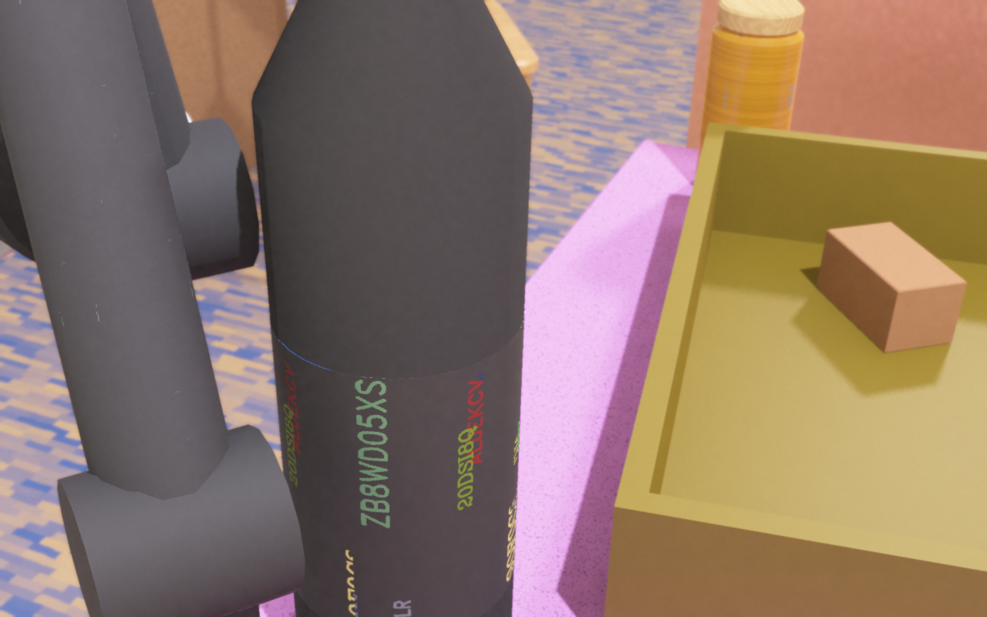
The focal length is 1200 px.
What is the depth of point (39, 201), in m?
0.329
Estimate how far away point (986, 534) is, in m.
0.550
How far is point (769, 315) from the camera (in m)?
0.716
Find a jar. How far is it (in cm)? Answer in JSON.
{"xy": [752, 65], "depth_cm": 79.8}
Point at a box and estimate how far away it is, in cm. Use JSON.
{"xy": [890, 287], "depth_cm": 66.7}
